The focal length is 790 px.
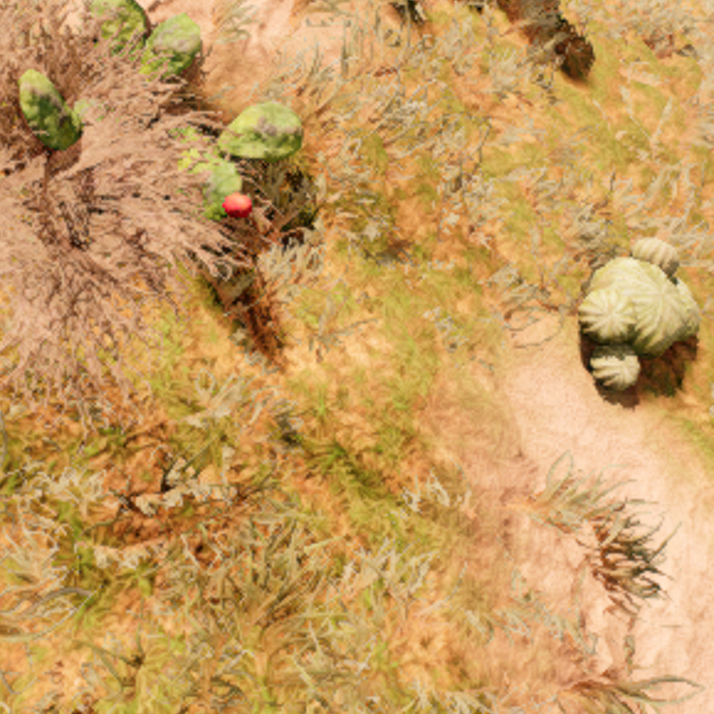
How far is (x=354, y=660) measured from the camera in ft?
5.43

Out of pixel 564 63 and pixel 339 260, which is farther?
pixel 564 63

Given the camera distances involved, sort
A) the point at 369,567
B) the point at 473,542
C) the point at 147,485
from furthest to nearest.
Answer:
1. the point at 473,542
2. the point at 369,567
3. the point at 147,485

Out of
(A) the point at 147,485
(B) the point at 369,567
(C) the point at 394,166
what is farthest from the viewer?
(C) the point at 394,166

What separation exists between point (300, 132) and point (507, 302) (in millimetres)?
789

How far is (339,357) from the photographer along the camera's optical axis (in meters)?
1.91

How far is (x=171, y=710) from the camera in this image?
1489mm

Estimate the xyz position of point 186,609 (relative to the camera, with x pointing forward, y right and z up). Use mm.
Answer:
(1439, -298, -418)

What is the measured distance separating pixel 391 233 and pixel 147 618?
1.05 meters

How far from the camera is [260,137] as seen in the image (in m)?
1.74

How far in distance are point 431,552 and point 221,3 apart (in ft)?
4.97

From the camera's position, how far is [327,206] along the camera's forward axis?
2.01 m

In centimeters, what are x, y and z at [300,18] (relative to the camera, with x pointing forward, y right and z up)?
(214, -16, 98)

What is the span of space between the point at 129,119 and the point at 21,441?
640mm

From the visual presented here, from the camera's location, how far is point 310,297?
1.89 metres

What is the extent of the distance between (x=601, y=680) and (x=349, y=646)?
0.68m

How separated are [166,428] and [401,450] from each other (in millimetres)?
552

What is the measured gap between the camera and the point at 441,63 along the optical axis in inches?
92.7

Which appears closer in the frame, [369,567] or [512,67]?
[369,567]

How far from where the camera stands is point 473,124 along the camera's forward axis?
2.42 meters

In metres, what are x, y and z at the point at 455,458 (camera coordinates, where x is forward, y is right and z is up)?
(1.97, 0.23, -0.22)

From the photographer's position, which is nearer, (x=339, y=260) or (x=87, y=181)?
(x=87, y=181)

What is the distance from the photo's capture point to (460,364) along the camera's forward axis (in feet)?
6.77
